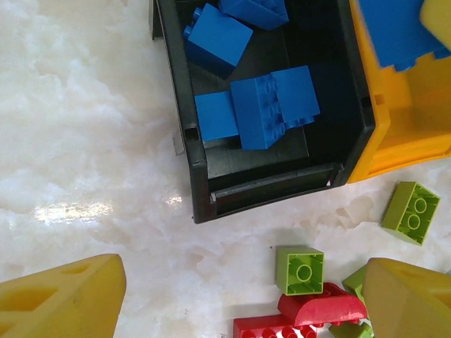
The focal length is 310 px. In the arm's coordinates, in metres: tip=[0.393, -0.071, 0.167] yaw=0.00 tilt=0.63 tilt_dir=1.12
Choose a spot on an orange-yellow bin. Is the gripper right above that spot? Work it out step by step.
Orange-yellow bin: pixel (432, 108)
Where the gripper would land: (183, 221)
Gap right in the picture: about 0.215 m
Gap up in the picture: about 0.099 m
Picture right, in the arm's axes = (cos(yaw), sin(yaw)) = (cos(0.00), sin(0.00)) = (1.000, 0.000)
Picture up, in the arm's axes = (-sin(yaw), cos(yaw)) = (0.000, 1.000)
Move = gap right * picture right + gap up * picture up = 0.215 * (1.000, 0.000) + 0.099 * (0.000, 1.000) = (0.215, 0.099) m
Goal = tip + move = (0.393, -0.071) + (0.215, 0.099) = (0.608, 0.028) m
Distance to move = sqrt(0.215^2 + 0.099^2) = 0.237 m
Lined up (within 0.02 m)? 0.237 >= 0.02, so no
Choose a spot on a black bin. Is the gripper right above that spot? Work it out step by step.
Black bin: pixel (314, 158)
Where the gripper would land: (183, 221)
Gap right in the picture: about 0.102 m
Gap up in the picture: about 0.051 m
Picture right, in the arm's axes = (cos(yaw), sin(yaw)) = (cos(0.00), sin(0.00)) = (1.000, 0.000)
Picture up, in the arm's axes = (-sin(yaw), cos(yaw)) = (0.000, 1.000)
Move = gap right * picture right + gap up * picture up = 0.102 * (1.000, 0.000) + 0.051 * (0.000, 1.000) = (0.102, 0.051) m
Goal = tip + move = (0.393, -0.071) + (0.102, 0.051) = (0.495, -0.020) m
Distance to move = sqrt(0.102^2 + 0.051^2) = 0.114 m
Lined up (within 0.02 m)? 0.114 >= 0.02, so no
